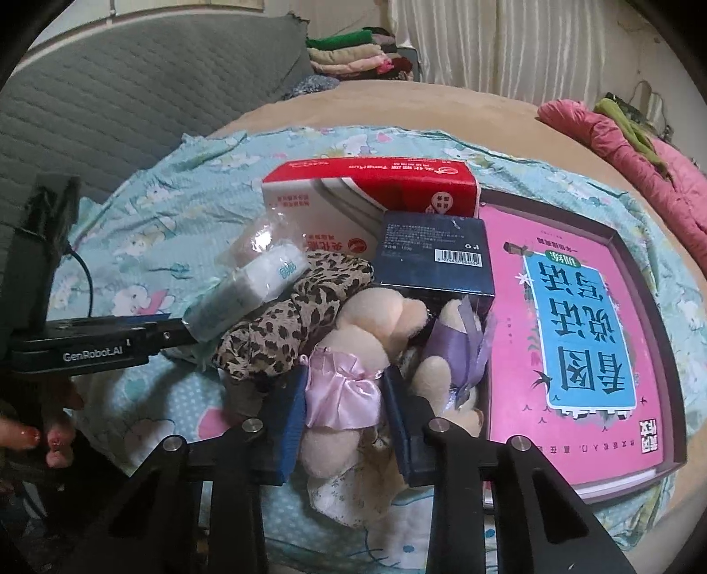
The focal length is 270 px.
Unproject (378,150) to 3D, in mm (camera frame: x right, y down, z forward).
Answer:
(46, -246, 450)

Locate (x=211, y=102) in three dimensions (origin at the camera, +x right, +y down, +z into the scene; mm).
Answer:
(-494, -663, 709)

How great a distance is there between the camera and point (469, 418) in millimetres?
112

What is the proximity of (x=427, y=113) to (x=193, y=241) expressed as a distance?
2.305 feet

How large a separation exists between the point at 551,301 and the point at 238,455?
25.3 cm

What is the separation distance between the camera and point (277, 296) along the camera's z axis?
5.09 inches

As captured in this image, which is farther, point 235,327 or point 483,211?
point 483,211

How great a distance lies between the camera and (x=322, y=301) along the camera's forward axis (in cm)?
13.2

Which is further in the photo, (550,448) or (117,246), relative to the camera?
(117,246)

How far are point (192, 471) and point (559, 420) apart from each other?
20.7cm

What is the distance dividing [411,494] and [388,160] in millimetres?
249

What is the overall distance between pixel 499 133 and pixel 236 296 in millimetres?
733

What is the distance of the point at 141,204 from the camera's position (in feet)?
1.235

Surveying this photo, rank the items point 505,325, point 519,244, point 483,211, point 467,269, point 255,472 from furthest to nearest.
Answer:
point 483,211 → point 519,244 → point 505,325 → point 467,269 → point 255,472

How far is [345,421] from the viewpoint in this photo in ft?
0.322

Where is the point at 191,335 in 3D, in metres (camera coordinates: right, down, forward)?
(-0.101, 0.029, 0.148)

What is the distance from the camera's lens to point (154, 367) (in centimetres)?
17.6

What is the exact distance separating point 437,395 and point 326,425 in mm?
51

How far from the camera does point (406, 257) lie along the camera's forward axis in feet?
0.530

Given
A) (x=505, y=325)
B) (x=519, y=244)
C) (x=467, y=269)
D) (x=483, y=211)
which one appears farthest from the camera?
(x=483, y=211)

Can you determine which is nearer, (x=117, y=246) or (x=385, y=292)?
(x=385, y=292)

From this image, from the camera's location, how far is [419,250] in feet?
0.541

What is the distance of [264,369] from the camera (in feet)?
0.372
